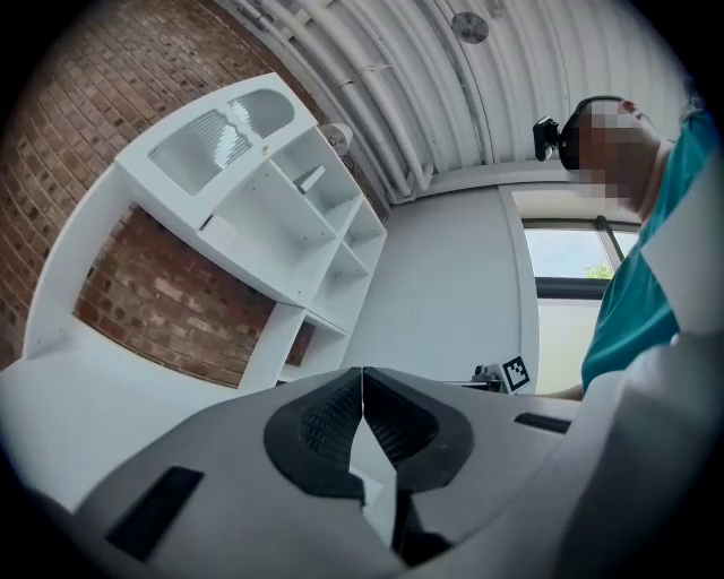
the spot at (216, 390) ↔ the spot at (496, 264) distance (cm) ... 153.6
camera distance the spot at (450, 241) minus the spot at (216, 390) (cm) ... 66.2
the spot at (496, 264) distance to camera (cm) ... 88.1
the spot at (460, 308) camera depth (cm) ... 88.1
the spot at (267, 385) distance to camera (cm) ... 48.9
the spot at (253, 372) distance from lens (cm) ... 56.4
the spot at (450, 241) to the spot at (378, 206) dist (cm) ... 77.1
